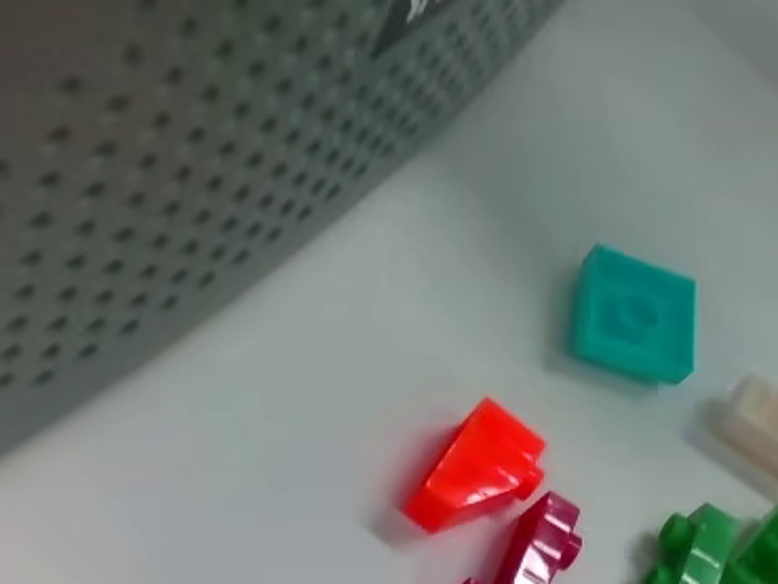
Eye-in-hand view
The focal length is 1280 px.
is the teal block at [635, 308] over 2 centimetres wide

yes

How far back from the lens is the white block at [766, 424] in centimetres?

34.1 centimetres

